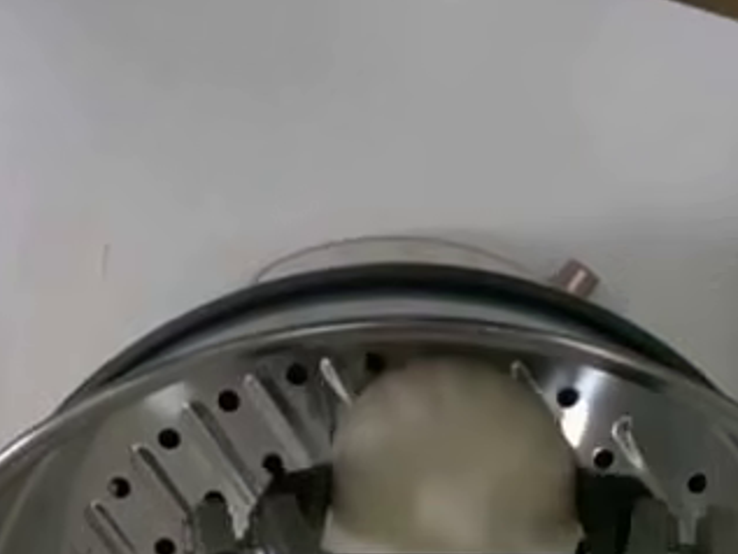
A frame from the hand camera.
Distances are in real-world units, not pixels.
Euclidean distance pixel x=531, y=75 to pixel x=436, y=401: 202 millimetres.
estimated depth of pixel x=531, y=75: 371 millimetres.
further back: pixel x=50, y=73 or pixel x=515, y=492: Pixel x=50, y=73.
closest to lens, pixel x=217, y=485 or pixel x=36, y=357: Pixel x=217, y=485.
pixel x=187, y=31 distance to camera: 367 millimetres.
